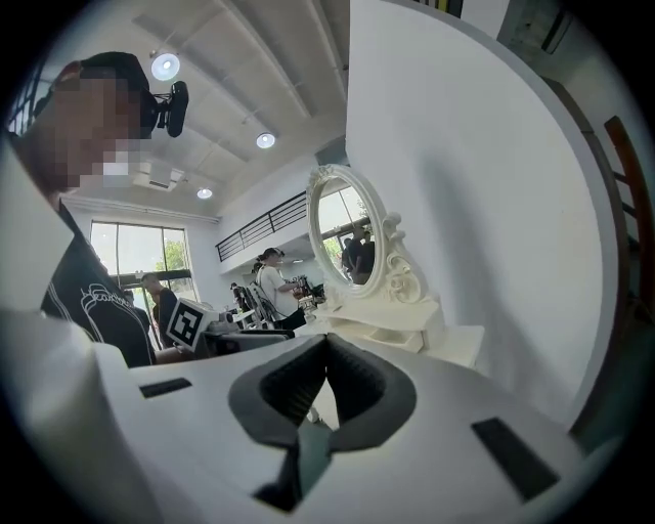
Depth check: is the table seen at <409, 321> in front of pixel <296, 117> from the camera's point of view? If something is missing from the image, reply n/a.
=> yes
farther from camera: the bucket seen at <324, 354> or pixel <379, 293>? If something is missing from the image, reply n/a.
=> n/a
